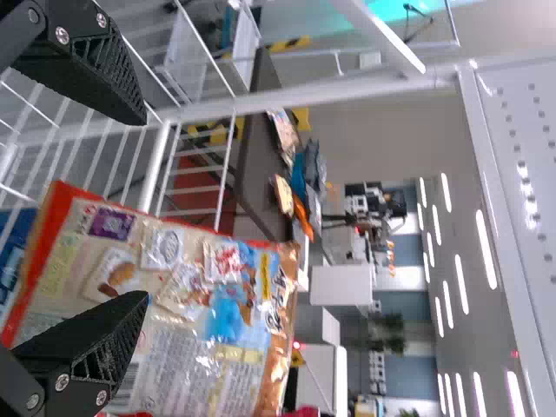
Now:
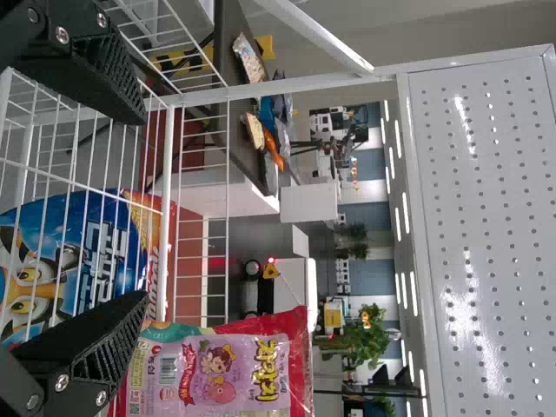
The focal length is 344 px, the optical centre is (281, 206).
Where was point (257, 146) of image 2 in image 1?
[285, 210]
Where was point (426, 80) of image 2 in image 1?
[503, 77]
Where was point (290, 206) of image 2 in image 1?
[321, 286]
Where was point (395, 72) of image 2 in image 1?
[456, 70]
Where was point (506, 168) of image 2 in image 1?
out of view
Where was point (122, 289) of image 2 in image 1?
hidden
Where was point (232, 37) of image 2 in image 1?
hidden
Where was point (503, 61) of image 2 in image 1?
out of view
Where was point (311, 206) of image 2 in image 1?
[343, 288]
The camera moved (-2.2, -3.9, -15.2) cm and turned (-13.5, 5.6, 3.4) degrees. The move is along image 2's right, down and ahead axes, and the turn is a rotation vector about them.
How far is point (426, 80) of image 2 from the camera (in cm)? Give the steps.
Match in image 1: (503, 77)
Lens distortion: small
Corrected for the turn = (503, 77) rotated by (13.5, -5.6, -3.4) degrees = (472, -29)
Parallax in y = -29 - 80 = -109 px
Pixels from centre = -29 - 206 = -235 px
Depth = (focal length × move down - pixels from centre × move ahead) / parallax = (344 × (-3.9) - (-235) × (-15.2)) / (-109) = (-1341.6 - 3572) / (-109) = -4913.6 / (-109) = 45.1 cm
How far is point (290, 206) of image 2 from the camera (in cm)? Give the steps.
Match in image 1: (321, 286)
Lens distortion: small
Corrected for the turn = (321, 286) rotated by (13.5, -5.6, -3.4) degrees = (289, 202)
Parallax in y = 202 - 206 = -4 px, too small to triangulate
Estimated depth ≈ 521.7 cm
